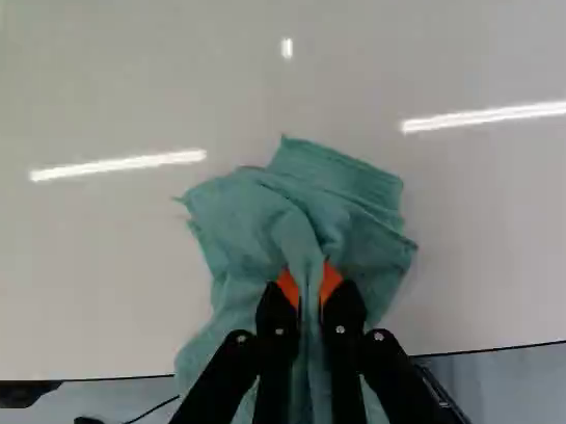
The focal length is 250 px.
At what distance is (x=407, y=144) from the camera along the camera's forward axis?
214 millimetres

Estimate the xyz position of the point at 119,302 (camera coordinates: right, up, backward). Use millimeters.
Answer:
(-147, -83, -233)

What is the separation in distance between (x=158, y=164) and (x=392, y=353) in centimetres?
24.5

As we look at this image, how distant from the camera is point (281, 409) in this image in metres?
0.087

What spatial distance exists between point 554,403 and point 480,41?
1.210 m

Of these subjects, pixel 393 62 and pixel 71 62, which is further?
pixel 71 62

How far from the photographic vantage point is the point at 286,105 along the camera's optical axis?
0.240 meters

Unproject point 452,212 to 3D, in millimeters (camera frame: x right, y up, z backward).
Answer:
(143, 0, -196)

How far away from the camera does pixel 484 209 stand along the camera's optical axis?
0.191m

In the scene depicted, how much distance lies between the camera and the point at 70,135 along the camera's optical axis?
0.895 feet

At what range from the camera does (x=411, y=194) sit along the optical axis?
20.5 cm

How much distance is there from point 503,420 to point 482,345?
993 millimetres

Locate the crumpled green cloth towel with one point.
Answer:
(246, 215)

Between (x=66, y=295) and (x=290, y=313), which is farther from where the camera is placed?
(x=66, y=295)

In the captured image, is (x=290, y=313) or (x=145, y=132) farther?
(x=145, y=132)

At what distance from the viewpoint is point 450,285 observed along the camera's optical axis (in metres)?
0.187

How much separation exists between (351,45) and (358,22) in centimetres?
2.5

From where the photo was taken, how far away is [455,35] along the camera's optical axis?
222mm
